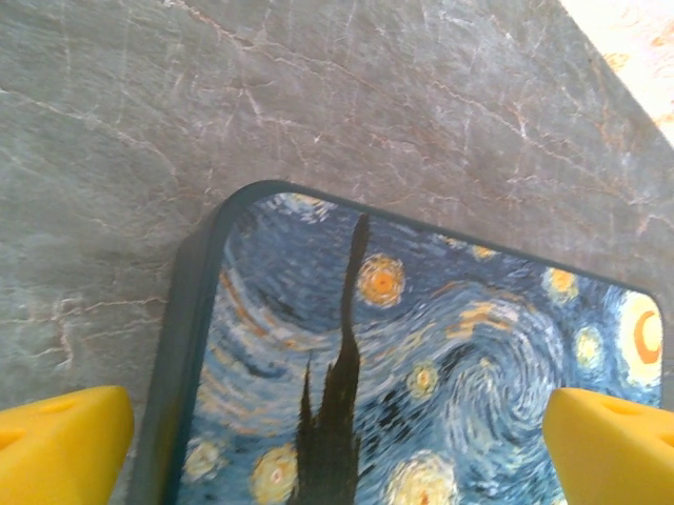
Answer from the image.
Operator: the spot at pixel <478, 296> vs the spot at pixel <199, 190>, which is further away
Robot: spot at pixel <199, 190>
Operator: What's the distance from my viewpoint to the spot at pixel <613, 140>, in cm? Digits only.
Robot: 28.8
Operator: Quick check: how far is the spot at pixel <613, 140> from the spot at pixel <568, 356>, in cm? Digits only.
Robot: 23.0
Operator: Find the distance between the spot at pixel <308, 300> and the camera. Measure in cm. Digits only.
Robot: 8.9
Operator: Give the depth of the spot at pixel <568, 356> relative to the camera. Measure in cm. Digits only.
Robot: 12.9
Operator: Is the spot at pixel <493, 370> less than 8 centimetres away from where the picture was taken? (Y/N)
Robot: N
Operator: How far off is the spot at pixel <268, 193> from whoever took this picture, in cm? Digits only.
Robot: 8.6
